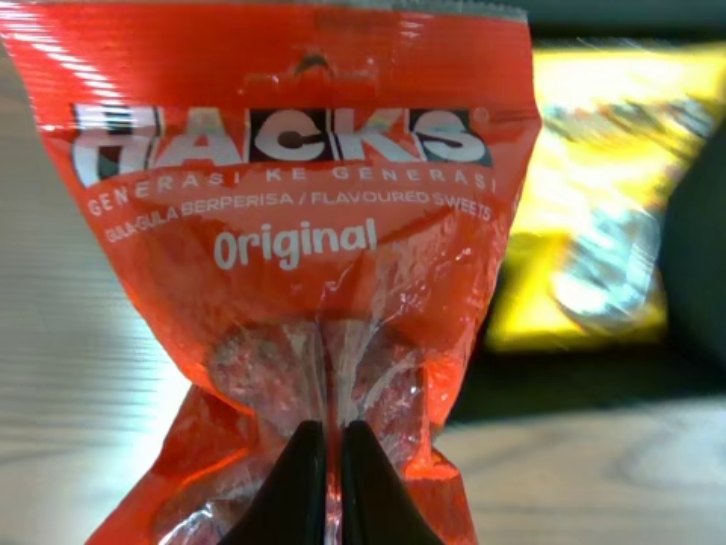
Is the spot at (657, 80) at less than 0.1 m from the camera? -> no
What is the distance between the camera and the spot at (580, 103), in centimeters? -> 22.6 cm
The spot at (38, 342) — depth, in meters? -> 0.245 m
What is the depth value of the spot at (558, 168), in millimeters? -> 235 mm
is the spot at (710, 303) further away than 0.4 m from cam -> no
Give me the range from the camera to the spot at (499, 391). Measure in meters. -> 0.240 m
